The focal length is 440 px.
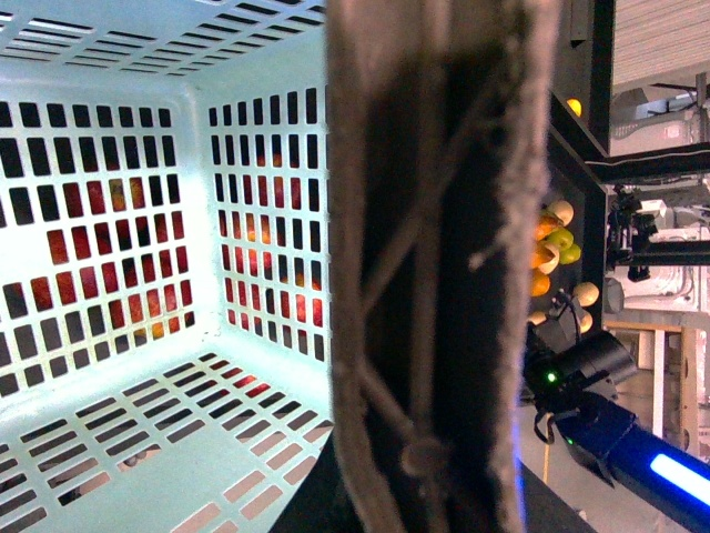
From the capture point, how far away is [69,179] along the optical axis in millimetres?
268

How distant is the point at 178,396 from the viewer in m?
0.311

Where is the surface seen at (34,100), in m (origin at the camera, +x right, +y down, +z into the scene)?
(-0.185, -0.100, 0.254)

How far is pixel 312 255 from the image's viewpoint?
0.290 meters

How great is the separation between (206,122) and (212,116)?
0.041ft

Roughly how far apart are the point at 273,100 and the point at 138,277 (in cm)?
15.8

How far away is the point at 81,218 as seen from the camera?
280 mm

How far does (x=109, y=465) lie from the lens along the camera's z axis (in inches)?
10.05

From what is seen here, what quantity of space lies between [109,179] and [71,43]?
100mm

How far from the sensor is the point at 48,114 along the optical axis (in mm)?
257

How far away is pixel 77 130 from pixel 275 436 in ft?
0.746

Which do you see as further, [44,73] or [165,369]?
[165,369]

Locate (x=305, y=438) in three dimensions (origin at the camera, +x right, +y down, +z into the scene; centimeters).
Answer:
(-3.1, 10.4, 27.8)

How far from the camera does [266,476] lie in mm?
251

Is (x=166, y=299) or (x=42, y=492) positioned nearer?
(x=42, y=492)

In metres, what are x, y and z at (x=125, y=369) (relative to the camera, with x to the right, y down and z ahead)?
(-0.168, 0.071, 0.323)

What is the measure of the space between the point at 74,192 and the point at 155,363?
5.36 inches

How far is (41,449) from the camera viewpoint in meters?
0.265

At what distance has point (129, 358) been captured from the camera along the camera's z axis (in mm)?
325

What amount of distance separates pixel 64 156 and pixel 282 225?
0.458 ft
